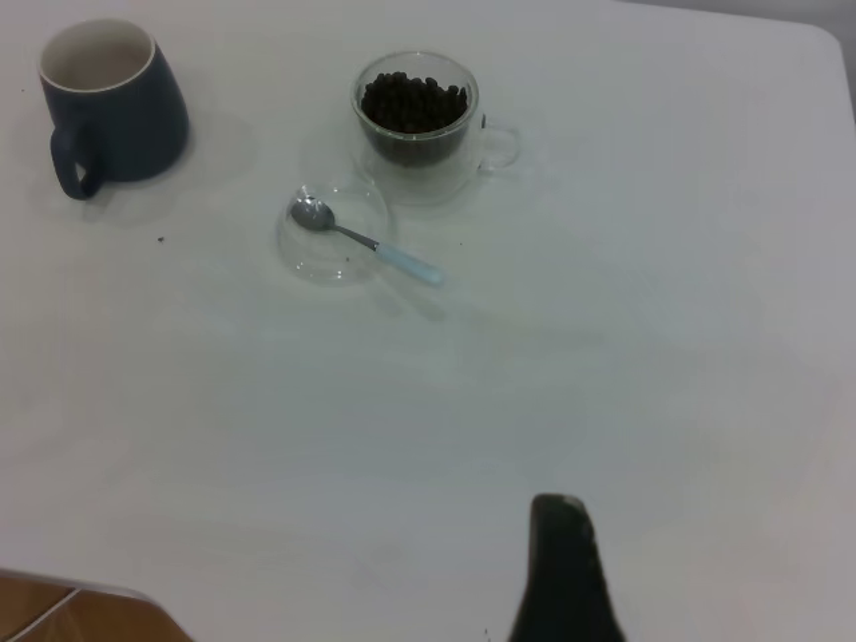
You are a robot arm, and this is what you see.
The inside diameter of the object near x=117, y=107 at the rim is 0.071 meters.
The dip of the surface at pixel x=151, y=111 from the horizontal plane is 90°.
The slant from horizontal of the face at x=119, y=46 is 62°.
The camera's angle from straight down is 32°.
